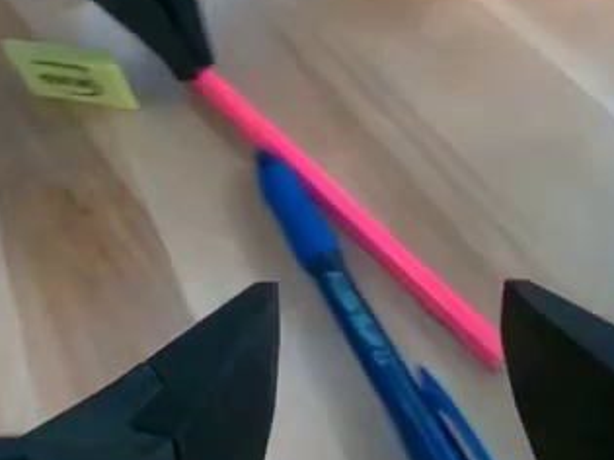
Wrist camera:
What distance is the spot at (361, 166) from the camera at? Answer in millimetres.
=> The camera is 188 mm from the spot at (361, 166).
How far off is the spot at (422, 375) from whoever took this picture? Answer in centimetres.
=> Roughly 14.9 cm.
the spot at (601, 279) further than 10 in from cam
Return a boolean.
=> false
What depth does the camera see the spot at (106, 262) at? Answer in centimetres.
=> Maybe 18.4 cm.
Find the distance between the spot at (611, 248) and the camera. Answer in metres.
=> Maybe 0.160 m.
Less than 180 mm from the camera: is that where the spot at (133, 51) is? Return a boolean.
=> false
